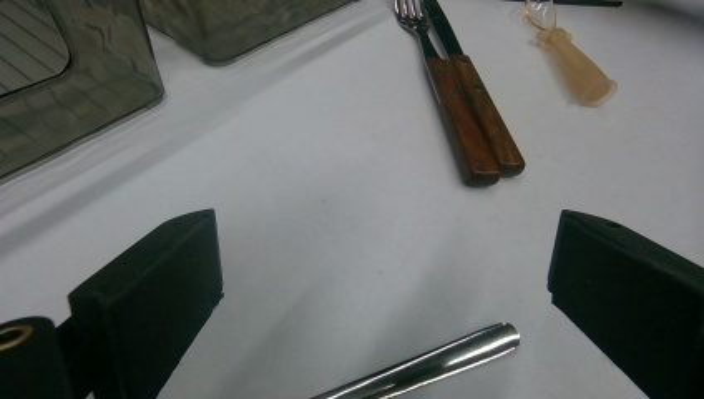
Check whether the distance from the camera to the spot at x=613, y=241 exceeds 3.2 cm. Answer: Yes
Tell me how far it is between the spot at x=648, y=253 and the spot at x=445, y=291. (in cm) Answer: Roughly 8.0 cm.
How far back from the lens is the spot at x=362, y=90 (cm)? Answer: It's roughly 20.9 cm from the lens.
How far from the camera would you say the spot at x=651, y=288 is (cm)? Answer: The depth is 6.0 cm.
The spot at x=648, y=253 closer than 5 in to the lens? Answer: Yes
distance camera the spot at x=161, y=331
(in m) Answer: I'd estimate 0.068 m.
